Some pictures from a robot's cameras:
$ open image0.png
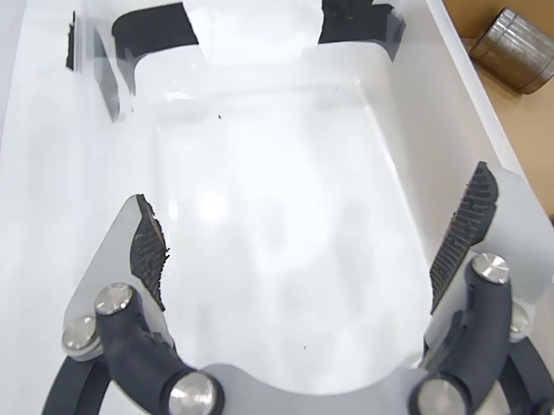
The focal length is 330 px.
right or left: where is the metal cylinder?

right

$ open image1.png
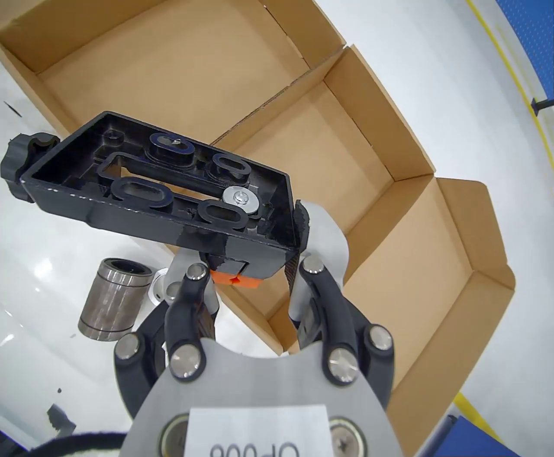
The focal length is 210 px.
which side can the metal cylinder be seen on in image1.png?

left

